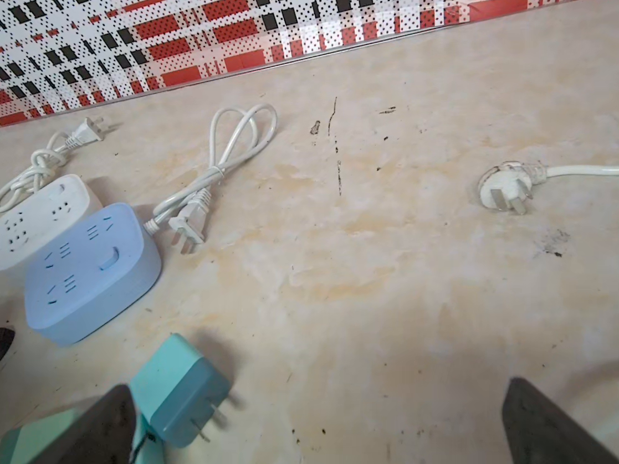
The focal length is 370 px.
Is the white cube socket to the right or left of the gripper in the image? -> Left.
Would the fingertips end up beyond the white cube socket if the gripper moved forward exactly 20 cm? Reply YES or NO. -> NO.
